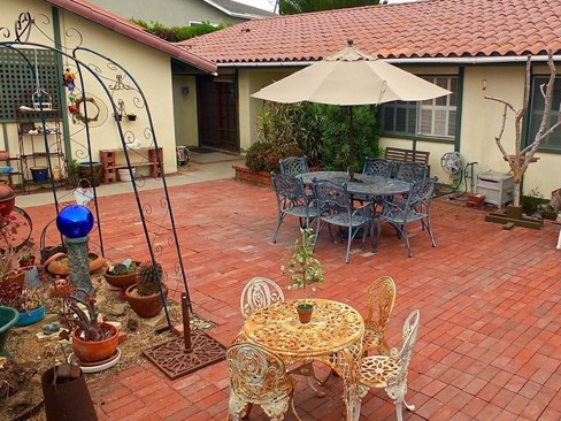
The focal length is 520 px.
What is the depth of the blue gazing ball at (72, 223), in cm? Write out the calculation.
Endpoints: (55, 221), (94, 221)
Actual size ≈ 33.5 cm
Size in the image = 94 - 55 = 39 px
Depth = focal length · actual size / size in the image = 520 · 33.5 / 39 = 446.7 cm
